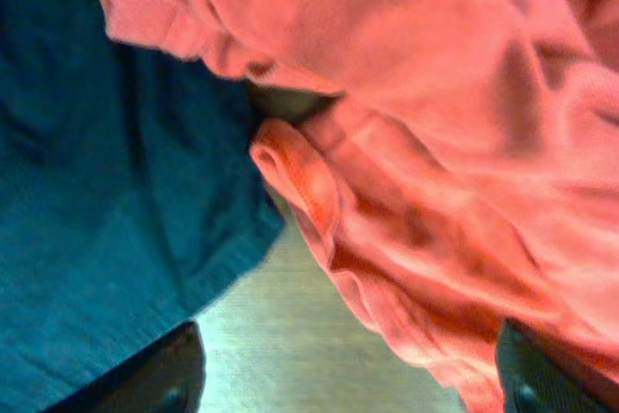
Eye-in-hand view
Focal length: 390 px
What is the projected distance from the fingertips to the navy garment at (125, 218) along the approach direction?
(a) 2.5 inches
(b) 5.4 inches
(a)
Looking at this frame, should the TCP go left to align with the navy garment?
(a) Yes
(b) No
(a)
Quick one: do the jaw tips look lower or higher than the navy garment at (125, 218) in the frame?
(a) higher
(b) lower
(b)
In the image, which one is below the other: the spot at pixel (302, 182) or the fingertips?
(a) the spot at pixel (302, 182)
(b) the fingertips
(b)
